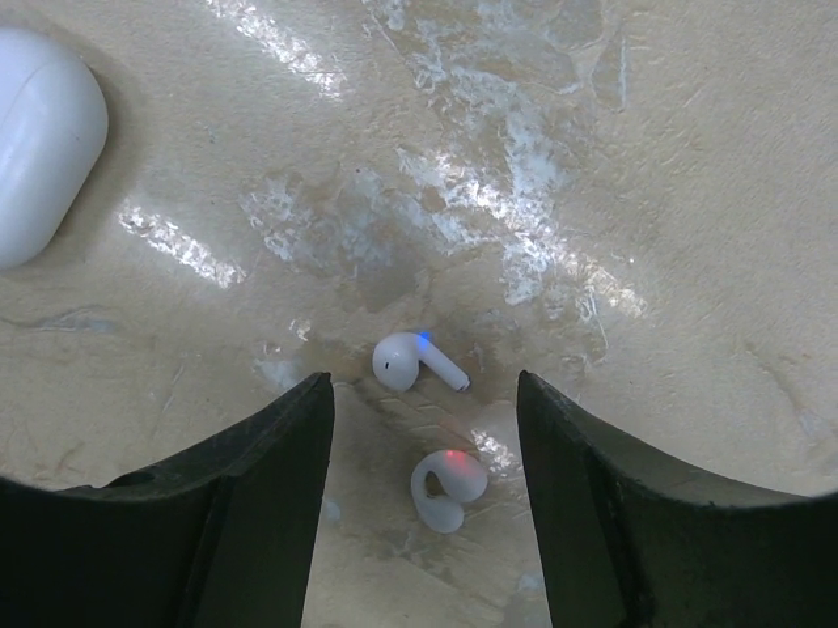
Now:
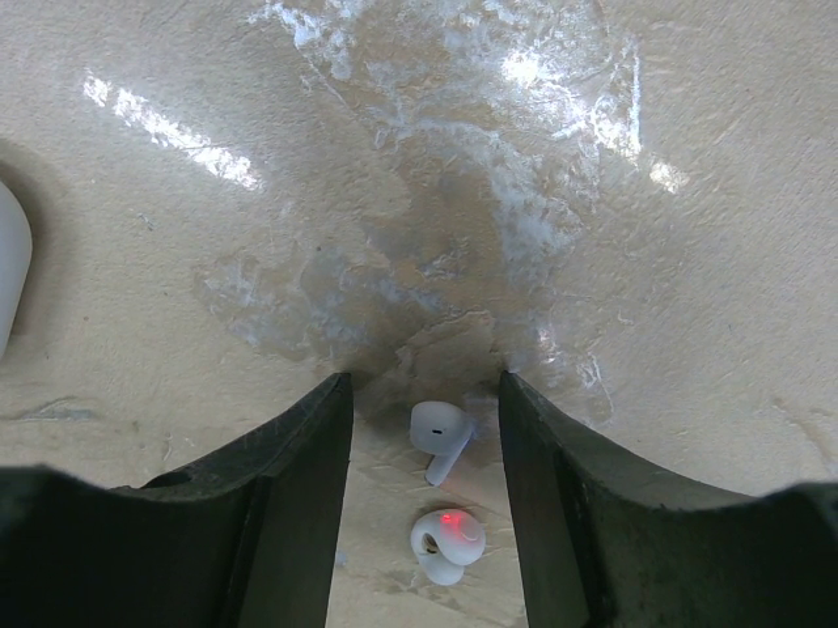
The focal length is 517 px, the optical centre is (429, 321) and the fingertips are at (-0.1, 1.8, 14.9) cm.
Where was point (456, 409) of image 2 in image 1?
[465, 339]
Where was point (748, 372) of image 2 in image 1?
[723, 315]
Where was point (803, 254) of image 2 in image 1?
[759, 206]
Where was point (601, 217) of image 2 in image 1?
[596, 161]
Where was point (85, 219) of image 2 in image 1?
[156, 128]
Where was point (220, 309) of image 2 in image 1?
[260, 222]
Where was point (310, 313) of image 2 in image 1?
[342, 231]
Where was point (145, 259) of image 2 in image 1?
[201, 169]
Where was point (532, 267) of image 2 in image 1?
[539, 201]
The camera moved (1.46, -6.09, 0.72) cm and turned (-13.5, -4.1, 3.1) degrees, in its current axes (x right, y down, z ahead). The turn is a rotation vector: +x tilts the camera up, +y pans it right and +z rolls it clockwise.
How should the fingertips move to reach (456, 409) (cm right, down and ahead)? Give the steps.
Match in image 1: (465, 339)
Lens distortion: small
Corrected for the turn = (465, 339) rotated by (13.5, 4.1, -3.1) degrees = (501, 212)
Shift in y = 212 - 409 = -197 px
Pixels from centre = 212 - 321 = -109 px
Depth = (focal length * move down - pixels from centre * move ahead) / shift = (517 * (-6.09) - (-109) * 0.72) / (-197) = (-3148.53 - (-78.48)) / (-197) = -3070.05 / (-197) = 15.6 cm
Right of the camera = (x - centre x) * depth / focal length = (456 - 429) * 15.6 / 517 = 0.8 cm
Down from the camera = (y - centre y) * depth / focal length = (409 - 321) * 15.6 / 517 = 2.7 cm
From the fingertips = (right, down, depth) - fingertips = (0.8, 2.7, 15.6) - (-0.1, 1.8, 14.9) = (0.9, 0.9, 0.7) cm
Between the fingers? maybe
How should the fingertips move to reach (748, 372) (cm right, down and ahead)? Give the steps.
Match in image 1: (723, 315)
Lens distortion: small
Corrected for the turn = (723, 315) rotated by (13.5, 4.1, -3.1) degrees = (782, 169)
Shift in y = 169 - 372 = -203 px
Pixels from centre = 169 - 321 = -152 px
Depth = (focal length * move down - pixels from centre * move ahead) / shift = (517 * (-6.09) - (-152) * 0.72) / (-203) = (-3148.53 - (-109.44)) / (-203) = -3039.09 / (-203) = 15.0 cm
Right of the camera = (x - centre x) * depth / focal length = (748 - 429) * 15.0 / 517 = 9.3 cm
Down from the camera = (y - centre y) * depth / focal length = (372 - 321) * 15.0 / 517 = 1.5 cm
From the fingertips = (right, down, depth) - fingertips = (9.3, 1.5, 15.0) - (-0.1, 1.8, 14.9) = (9.4, -0.3, 0.1) cm
Between the fingers? no
